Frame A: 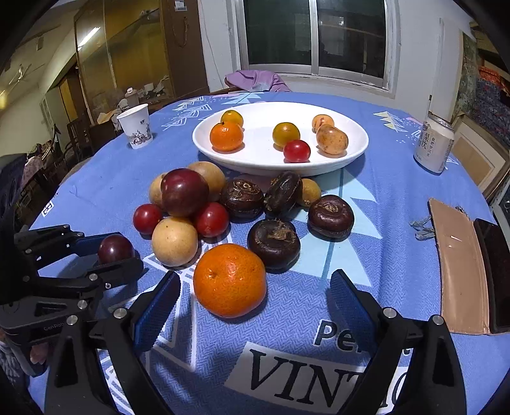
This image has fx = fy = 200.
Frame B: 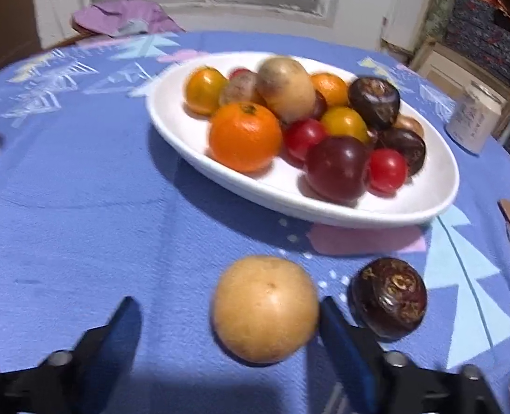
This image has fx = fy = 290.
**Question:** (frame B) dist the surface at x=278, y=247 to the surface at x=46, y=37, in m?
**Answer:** I'd say 1.471 meters.

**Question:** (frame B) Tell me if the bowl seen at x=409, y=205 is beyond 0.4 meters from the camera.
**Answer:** no

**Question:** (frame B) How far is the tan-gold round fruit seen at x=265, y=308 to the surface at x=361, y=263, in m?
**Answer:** I'd say 0.084 meters.

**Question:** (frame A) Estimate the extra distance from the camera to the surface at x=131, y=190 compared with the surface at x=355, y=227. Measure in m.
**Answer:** Looks like 0.068 meters.

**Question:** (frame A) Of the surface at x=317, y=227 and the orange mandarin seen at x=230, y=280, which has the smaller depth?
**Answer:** It looks like the orange mandarin seen at x=230, y=280 is nearer.

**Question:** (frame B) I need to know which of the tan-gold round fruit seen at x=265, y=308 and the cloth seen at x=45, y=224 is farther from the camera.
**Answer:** Looks like the cloth.

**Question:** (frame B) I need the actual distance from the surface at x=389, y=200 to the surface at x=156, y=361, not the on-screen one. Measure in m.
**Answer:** Close to 0.174 meters.

